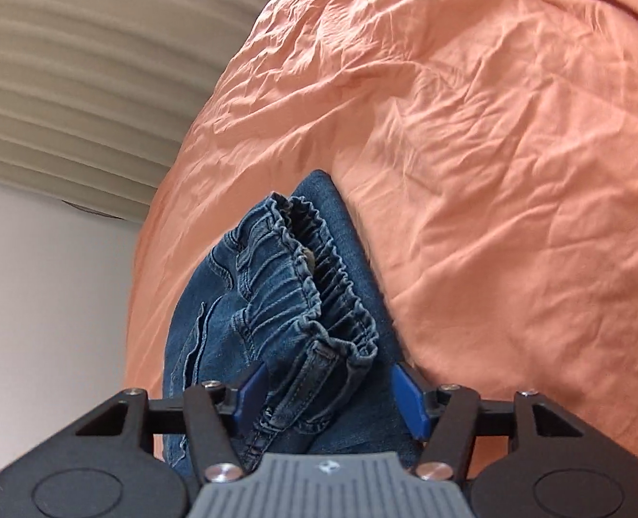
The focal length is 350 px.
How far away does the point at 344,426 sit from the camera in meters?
0.14

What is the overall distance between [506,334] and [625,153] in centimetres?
9.0

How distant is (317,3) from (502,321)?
1.634 ft

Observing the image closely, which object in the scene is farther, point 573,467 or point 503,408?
point 503,408

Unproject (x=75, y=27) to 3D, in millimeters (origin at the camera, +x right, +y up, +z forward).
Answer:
(-988, 958, 964)

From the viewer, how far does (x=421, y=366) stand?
14.7 cm

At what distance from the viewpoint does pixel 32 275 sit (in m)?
1.21

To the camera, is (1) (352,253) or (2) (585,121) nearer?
(2) (585,121)

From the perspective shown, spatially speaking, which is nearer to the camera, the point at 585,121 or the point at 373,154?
the point at 585,121

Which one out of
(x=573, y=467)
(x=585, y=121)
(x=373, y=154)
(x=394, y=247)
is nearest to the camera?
(x=573, y=467)

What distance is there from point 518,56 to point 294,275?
0.17 meters

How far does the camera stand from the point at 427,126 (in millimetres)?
192

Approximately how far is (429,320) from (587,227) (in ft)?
0.27

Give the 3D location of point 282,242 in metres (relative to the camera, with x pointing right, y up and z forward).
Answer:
(-0.019, 0.009, 0.185)

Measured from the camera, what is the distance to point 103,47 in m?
1.08

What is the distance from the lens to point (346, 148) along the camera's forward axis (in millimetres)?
254

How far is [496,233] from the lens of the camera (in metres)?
0.14

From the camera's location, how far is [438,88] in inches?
7.74

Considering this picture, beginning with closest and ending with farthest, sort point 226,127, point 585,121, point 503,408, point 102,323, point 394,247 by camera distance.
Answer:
point 503,408 < point 585,121 < point 394,247 < point 226,127 < point 102,323

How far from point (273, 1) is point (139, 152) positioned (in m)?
1.12

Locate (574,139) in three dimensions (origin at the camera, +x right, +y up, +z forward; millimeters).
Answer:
(108, 53, 118)

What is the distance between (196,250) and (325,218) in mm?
318

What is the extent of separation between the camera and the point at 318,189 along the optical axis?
248mm
